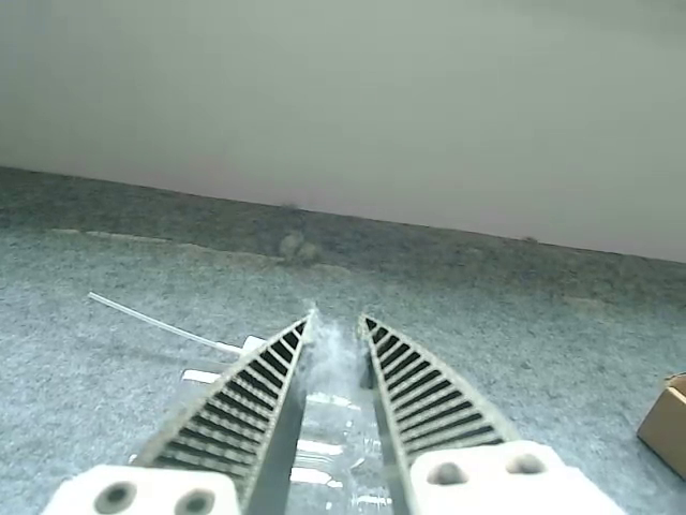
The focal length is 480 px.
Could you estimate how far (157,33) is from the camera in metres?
0.398

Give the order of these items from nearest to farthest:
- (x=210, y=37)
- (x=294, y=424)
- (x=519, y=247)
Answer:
1. (x=294, y=424)
2. (x=210, y=37)
3. (x=519, y=247)

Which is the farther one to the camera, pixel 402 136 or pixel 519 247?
pixel 519 247

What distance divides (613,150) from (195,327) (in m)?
0.391

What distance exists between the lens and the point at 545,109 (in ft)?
1.387

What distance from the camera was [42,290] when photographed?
32.3 cm

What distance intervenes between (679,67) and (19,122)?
1.890 ft

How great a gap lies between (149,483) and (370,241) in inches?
14.87

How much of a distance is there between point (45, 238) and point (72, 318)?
0.344ft

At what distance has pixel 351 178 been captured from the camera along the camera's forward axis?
0.461 metres

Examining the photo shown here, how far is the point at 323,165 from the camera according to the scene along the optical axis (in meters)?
0.454

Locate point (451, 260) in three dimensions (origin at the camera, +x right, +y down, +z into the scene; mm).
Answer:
(99, 4, 438)

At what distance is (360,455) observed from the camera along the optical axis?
0.235 meters

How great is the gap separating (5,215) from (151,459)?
0.398 m

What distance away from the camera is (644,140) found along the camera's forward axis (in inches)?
17.12

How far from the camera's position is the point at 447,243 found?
46.4 centimetres

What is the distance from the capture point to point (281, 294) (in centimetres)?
35.8

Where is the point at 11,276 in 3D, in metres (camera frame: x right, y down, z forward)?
(-0.226, 0.014, 0.331)

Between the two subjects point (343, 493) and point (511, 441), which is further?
point (343, 493)

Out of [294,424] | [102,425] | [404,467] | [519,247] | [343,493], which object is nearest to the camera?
[404,467]

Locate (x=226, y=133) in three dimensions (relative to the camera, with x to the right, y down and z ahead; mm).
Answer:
(-105, -111, 440)

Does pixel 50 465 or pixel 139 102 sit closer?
pixel 50 465

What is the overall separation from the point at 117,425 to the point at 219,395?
177 millimetres
